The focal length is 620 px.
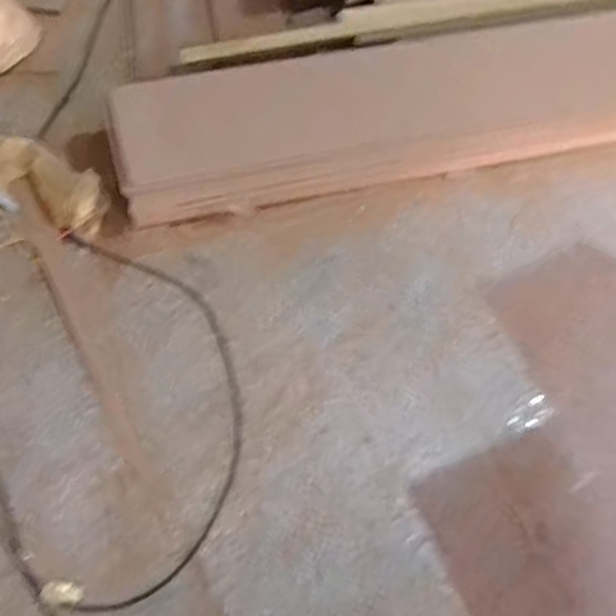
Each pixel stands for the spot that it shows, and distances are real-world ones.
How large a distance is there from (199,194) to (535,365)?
33.48 inches

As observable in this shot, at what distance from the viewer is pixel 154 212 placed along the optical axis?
4.408ft

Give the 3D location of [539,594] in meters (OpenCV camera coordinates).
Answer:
(0.434, 0.551, 1.307)

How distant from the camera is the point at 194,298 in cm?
136.6

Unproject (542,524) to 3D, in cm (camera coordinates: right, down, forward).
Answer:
(45.8, 43.2, 135.5)

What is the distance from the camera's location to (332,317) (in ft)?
4.737

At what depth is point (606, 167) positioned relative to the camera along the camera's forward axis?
173.3cm

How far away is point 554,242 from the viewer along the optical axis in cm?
163.4

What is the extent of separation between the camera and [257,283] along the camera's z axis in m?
1.414

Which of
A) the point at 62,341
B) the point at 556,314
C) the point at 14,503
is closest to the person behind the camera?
the point at 14,503

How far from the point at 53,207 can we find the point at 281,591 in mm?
938

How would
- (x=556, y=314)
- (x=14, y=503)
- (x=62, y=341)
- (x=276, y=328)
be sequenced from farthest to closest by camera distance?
(x=556, y=314) → (x=276, y=328) → (x=62, y=341) → (x=14, y=503)

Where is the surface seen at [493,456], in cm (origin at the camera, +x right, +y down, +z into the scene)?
(37.2, 30.5, 138.0)

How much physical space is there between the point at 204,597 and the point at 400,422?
531 mm

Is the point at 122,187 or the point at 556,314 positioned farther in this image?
the point at 556,314

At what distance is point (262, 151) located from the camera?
1.386m

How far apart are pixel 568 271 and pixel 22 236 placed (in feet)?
4.250

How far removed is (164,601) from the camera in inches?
45.29

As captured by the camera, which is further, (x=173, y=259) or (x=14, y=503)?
(x=173, y=259)

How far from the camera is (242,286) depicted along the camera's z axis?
1404 mm

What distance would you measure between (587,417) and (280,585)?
765mm

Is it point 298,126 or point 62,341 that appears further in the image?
point 298,126

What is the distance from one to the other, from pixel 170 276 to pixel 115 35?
751 millimetres
